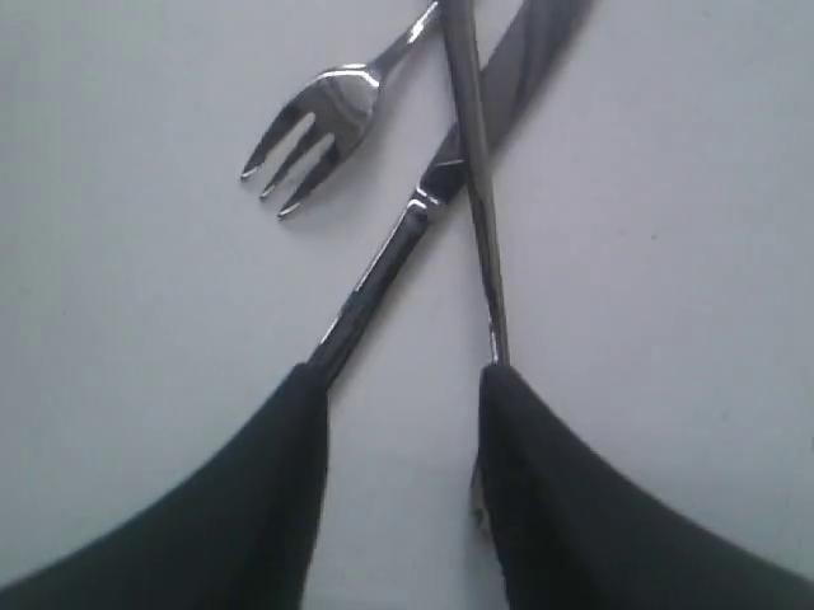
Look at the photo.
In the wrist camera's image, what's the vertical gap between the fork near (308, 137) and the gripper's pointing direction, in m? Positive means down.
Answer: -0.045
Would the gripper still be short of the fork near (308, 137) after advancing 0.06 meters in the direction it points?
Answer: yes
